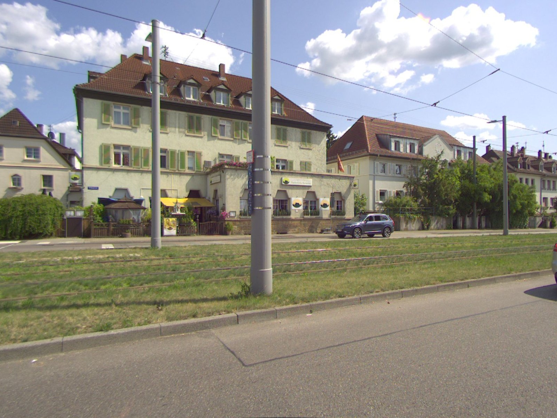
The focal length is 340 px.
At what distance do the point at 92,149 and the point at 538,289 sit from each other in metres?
27.4

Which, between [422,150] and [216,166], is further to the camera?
[422,150]

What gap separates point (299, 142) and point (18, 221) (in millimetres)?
23583

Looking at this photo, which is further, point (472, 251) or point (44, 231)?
point (44, 231)

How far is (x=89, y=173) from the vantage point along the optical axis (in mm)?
25555

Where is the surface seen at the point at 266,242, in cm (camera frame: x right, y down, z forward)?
(-19, 53, 566)

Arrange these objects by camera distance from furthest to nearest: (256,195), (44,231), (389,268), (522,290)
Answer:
(44,231) → (389,268) → (522,290) → (256,195)

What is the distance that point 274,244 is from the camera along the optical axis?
47.9 feet

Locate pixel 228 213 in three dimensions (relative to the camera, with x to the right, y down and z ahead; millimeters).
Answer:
(-3772, 359, 26111)

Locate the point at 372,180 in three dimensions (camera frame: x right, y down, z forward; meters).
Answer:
(10.82, -3.13, 39.33)

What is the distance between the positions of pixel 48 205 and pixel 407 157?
114 feet

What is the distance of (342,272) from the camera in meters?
7.82

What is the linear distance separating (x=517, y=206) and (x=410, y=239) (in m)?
37.3

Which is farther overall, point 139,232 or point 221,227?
point 221,227

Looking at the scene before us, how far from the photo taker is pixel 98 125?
2587cm

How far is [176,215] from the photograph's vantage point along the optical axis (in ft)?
81.7

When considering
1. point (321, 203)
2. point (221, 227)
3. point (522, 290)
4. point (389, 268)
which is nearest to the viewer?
point (522, 290)

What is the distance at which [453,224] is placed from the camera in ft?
132

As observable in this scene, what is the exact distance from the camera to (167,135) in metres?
28.3

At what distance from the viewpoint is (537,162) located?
6031 cm

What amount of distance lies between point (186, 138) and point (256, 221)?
25333 millimetres

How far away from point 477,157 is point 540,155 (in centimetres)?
2957

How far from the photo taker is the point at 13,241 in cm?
1751
